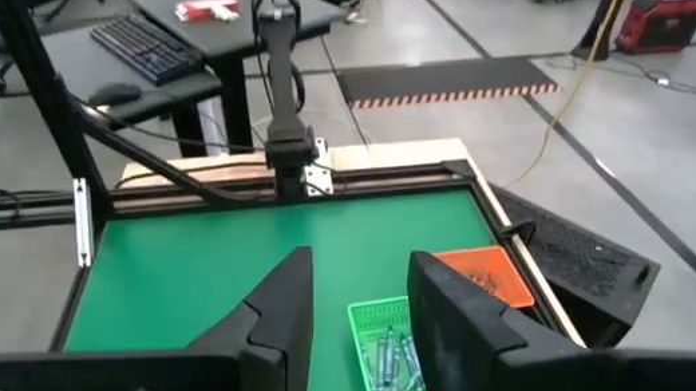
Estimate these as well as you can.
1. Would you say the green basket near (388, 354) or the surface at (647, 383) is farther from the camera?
The green basket near (388, 354)
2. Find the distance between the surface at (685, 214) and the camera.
202.7 cm
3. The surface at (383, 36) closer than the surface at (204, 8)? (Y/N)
N
